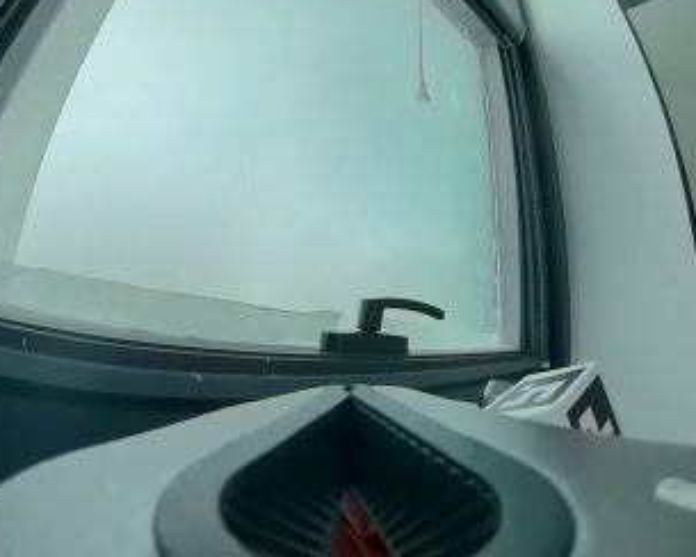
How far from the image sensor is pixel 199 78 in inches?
11.54

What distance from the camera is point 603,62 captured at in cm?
58.7

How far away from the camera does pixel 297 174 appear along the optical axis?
36.9cm

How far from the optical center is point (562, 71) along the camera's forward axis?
656 mm

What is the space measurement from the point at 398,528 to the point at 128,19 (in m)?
0.420

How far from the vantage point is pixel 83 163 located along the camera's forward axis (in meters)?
0.230

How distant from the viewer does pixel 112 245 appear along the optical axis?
24.8cm

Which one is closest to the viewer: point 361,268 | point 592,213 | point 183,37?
point 183,37

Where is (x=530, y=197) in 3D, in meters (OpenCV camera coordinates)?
(0.370, -0.155, 0.639)

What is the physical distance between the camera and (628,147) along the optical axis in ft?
1.835

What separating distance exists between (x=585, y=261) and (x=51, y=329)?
79.3 centimetres

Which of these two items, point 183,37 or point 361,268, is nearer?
point 183,37

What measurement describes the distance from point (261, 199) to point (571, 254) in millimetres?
621

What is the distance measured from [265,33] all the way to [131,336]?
14.29 inches

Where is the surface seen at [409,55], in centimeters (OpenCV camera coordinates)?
(11.3, -39.2, 52.9)

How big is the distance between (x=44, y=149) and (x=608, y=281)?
84.1cm

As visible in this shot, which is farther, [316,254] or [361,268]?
[361,268]

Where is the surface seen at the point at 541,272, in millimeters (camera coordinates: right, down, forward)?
(369, -3, 614)

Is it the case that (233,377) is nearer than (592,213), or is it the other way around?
(233,377)

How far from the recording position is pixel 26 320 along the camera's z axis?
0.622 feet

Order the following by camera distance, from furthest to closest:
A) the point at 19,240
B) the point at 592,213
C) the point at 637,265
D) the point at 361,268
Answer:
the point at 592,213
the point at 637,265
the point at 361,268
the point at 19,240

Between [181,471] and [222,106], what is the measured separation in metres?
0.339

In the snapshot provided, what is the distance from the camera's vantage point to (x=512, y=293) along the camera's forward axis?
25.32 inches
